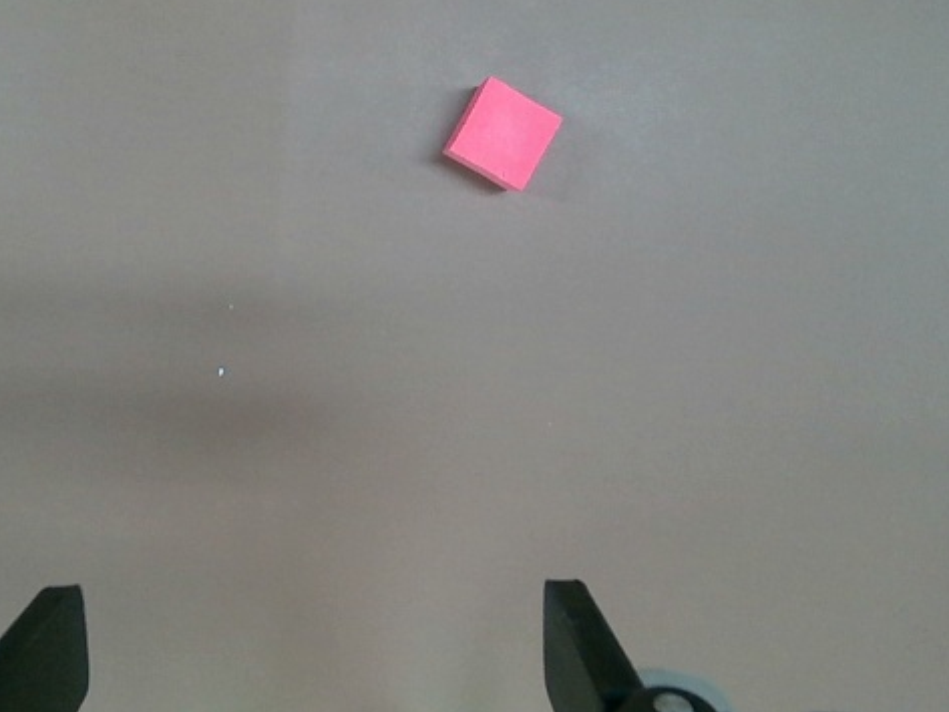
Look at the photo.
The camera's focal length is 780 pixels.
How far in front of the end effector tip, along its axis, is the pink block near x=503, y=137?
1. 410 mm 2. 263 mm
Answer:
1.
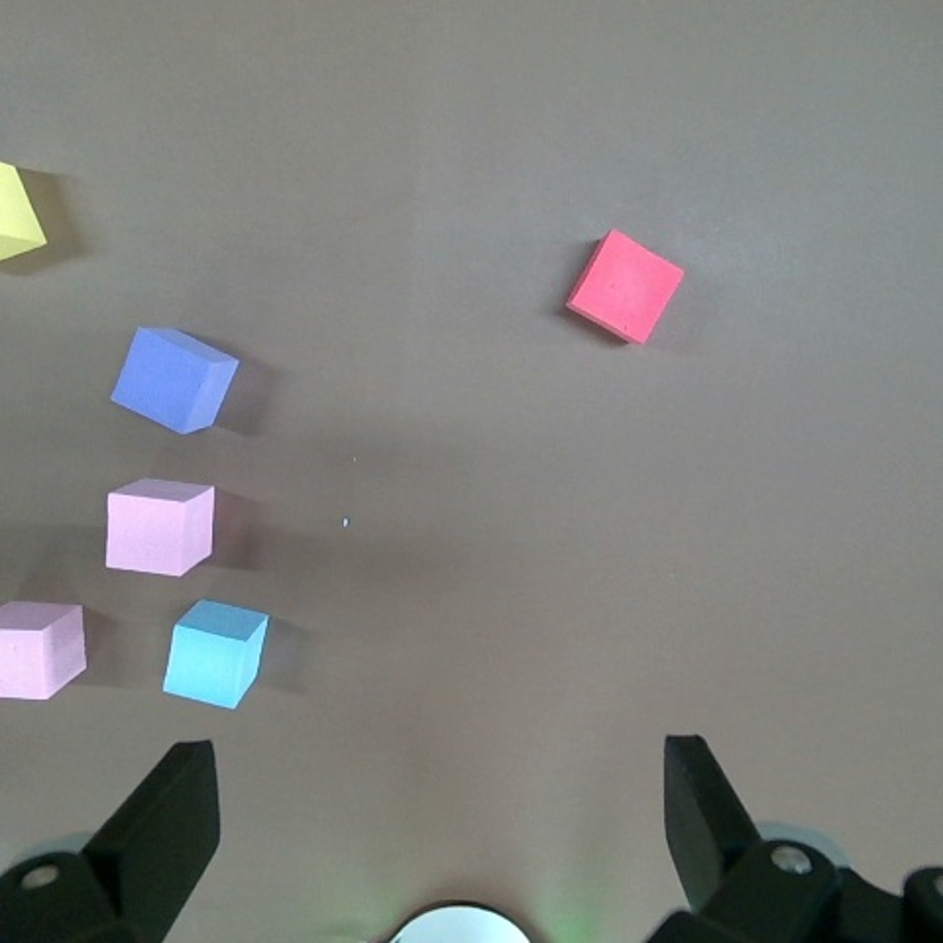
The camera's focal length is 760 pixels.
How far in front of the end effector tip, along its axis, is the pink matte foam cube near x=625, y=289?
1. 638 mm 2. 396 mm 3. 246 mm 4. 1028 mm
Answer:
2.
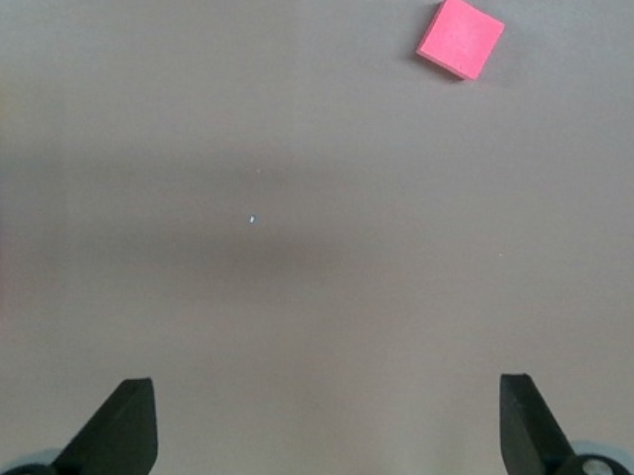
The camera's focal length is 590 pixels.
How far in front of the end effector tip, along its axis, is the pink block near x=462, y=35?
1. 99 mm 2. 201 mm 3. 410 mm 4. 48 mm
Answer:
3.
